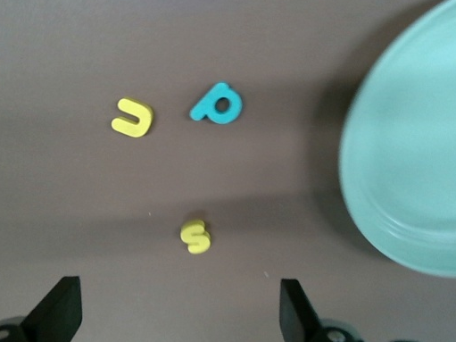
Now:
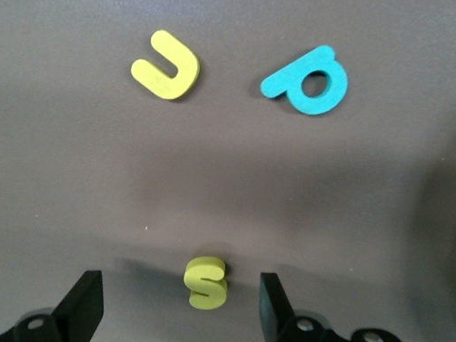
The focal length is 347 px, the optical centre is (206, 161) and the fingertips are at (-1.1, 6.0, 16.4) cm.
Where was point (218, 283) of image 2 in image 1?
[202, 235]
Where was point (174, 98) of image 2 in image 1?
[142, 135]
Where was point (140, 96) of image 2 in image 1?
[121, 138]
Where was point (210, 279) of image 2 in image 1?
[197, 234]
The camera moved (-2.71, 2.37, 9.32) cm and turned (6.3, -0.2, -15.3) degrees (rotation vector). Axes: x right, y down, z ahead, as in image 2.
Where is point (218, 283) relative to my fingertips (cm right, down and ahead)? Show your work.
In image 1: (202, 235)
Lens distortion: small
Corrected for the turn = (202, 235) rotated by (-6.3, 0.2, 15.3) degrees = (178, 272)
Disparity in x = 178 - 218 = -40 px
Pixels from centre = 178 - 206 = -28 px
Depth = (focal length × move right - pixels from centre × move ahead) / disparity = (347 × (-2.71) - (-28) × 9.32) / (-40) = (-940.37 - (-260.96)) / (-40) = -679.41 / (-40) = 17.0 cm
Right of the camera = (x - centre x) × depth / focal length = (218 - 206) × 17.0 / 347 = 0.6 cm
Down from the camera = (y - centre y) × depth / focal length = (283 - 161) × 17.0 / 347 = 6.0 cm
Offset = (right, down, depth) - fingertips = (0.6, 6.0, 17.0) - (-1.1, 6.0, 16.4) = (1.7, 0.0, 0.6) cm
Between the fingers? maybe
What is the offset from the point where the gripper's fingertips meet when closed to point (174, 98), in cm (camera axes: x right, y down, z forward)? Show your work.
In image 1: (142, 135)
Lens distortion: small
Corrected for the turn = (142, 135) rotated by (-6.3, 0.2, 15.3) degrees = (148, 157)
Disparity in y = 157 - 98 = 59 px
Pixels from centre = 157 - 161 = -4 px
Depth = (focal length × move down - pixels from centre × move ahead) / disparity = (347 × 2.37 - (-4) × 9.32) / 59 = (822.39 - (-37.28)) / 59 = 859.67 / 59 = 14.6 cm
Right of the camera = (x - centre x) × depth / focal length = (174 - 206) × 14.6 / 347 = -1.3 cm
Down from the camera = (y - centre y) × depth / focal length = (98 - 161) × 14.6 / 347 = -2.7 cm
Offset = (right, down, depth) - fingertips = (-1.3, -2.7, 14.6) - (-1.1, 6.0, 16.4) = (-0.2, -8.7, -1.8) cm
Between the fingers? no
